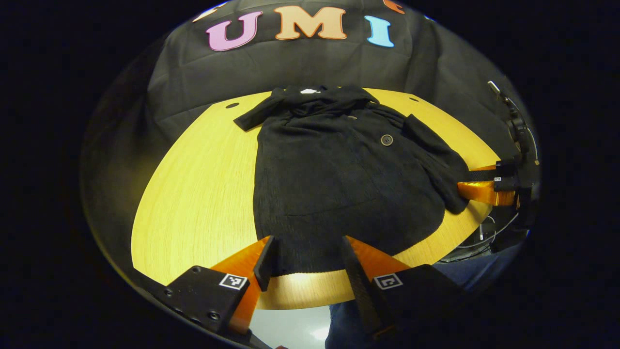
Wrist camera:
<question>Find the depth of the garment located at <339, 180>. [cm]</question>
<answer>17.2cm</answer>
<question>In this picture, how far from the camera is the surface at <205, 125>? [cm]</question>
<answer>32.0cm</answer>
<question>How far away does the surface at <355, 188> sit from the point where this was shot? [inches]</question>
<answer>6.4in</answer>
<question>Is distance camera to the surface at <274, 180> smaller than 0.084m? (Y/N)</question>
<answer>N</answer>
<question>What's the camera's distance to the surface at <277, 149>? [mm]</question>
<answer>217mm</answer>
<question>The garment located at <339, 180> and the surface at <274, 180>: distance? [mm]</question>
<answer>75mm</answer>
